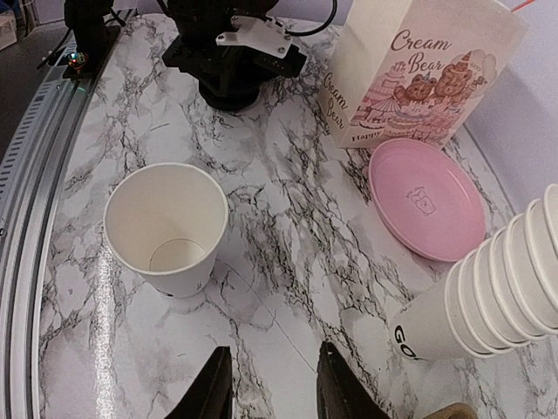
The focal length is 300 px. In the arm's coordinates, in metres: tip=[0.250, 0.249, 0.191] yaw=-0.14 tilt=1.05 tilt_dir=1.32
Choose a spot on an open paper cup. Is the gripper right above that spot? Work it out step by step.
Open paper cup: pixel (170, 227)
Spot straight below the gripper: (235, 374)
Gap right in the picture ≈ -0.071 m
Gap up in the picture ≈ 0.134 m
Picture right, in the arm's axes = (cos(yaw), sin(yaw)) = (cos(-0.14), sin(-0.14)) = (0.990, -0.140)
Picture up, in the arm's axes = (-sin(yaw), cos(yaw)) = (0.140, 0.990)
Move = gap right * picture right + gap up * picture up = -0.071 * (0.990, -0.140) + 0.134 * (0.140, 0.990) = (-0.052, 0.143) m
Goal = tip + move = (0.250, 0.249) + (-0.052, 0.143) = (0.198, 0.392) m
Length of the move = sqrt((-0.052)^2 + 0.143^2) = 0.152 m
Lined up (within 0.02 m)? 0.152 >= 0.02, so no
